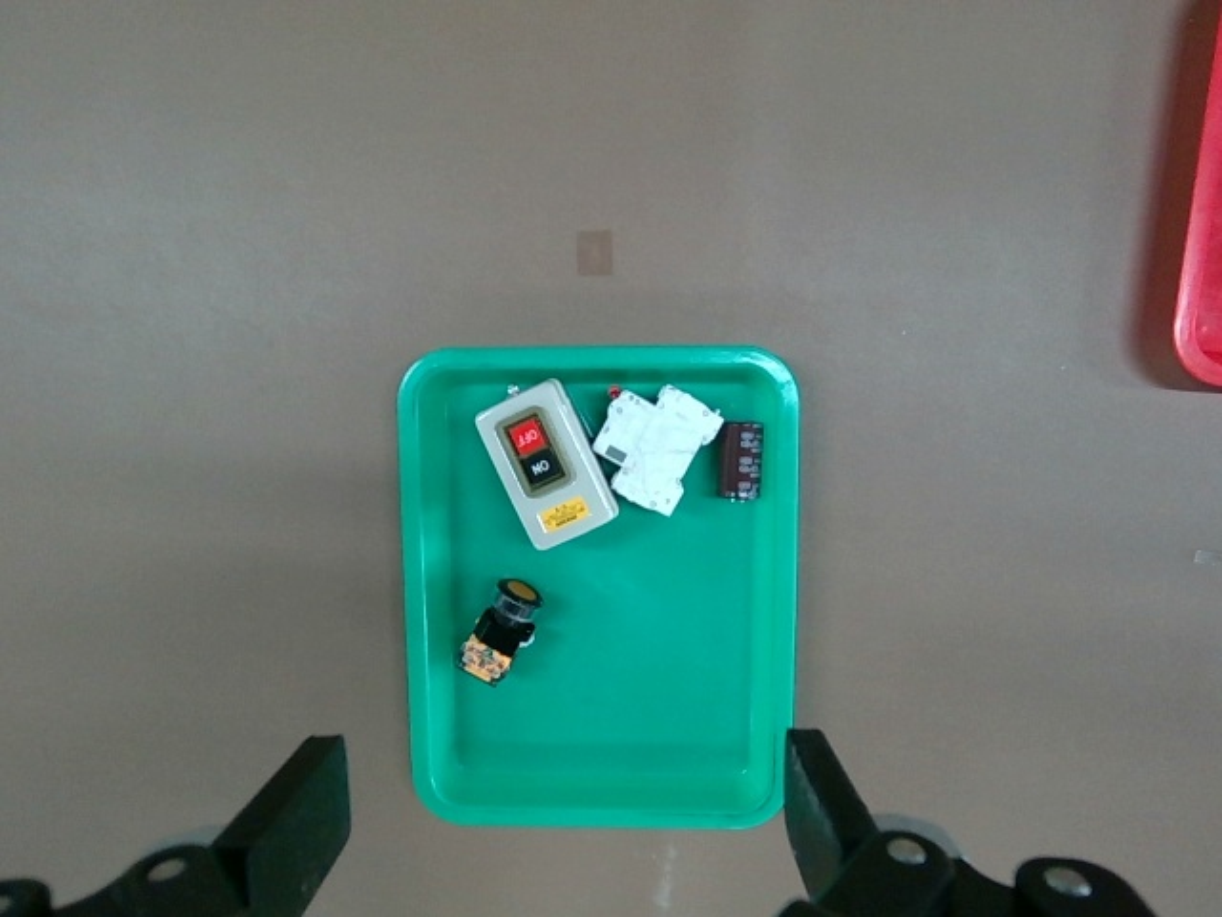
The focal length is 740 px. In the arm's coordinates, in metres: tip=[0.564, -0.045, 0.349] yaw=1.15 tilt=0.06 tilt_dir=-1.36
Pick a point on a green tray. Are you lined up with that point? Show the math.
Green tray: pixel (642, 715)
Where the gripper would land: (626, 501)
Error right in the picture ≈ 0.007 m
Error up in the picture ≈ -0.161 m
Picture right, in the arm's axes = (cos(yaw), sin(yaw)) = (cos(1.15), sin(1.15)) = (0.408, 0.913)
Picture up, in the arm's axes = (-sin(yaw), cos(yaw)) = (-0.913, 0.408)
Move = error right × picture right + error up × picture up = 0.007 × (0.408, 0.913) + (-0.161) × (-0.913, 0.408) = (0.150, -0.059) m
Goal = tip + move = (0.564, -0.045) + (0.150, -0.059) = (0.714, -0.104) m
Length of the move = √(0.150² + (-0.059)²) = 0.161 m
Lined up (within 0.02 m)? 0.161 ≥ 0.02, so no
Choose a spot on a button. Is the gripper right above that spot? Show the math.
Button: pixel (541, 467)
Where the gripper would land: (626, 501)
Error right in the picture ≈ -0.051 m
Error up in the picture ≈ 0.025 m
Picture right, in the arm's axes = (cos(yaw), sin(yaw)) = (cos(1.15), sin(1.15)) = (0.408, 0.913)
Picture up, in the arm's axes = (-sin(yaw), cos(yaw)) = (-0.913, 0.408)
Move = error right × picture right + error up × picture up = -0.051 × (0.408, 0.913) + 0.025 × (-0.913, 0.408) = (-0.044, -0.036) m
Goal = tip + move = (0.564, -0.045) + (-0.044, -0.036) = (0.520, -0.081) m
Length of the move = √((-0.044)² + (-0.036)²) = 0.057 m
Lined up (within 0.02 m)? 0.057 ≥ 0.02, so no
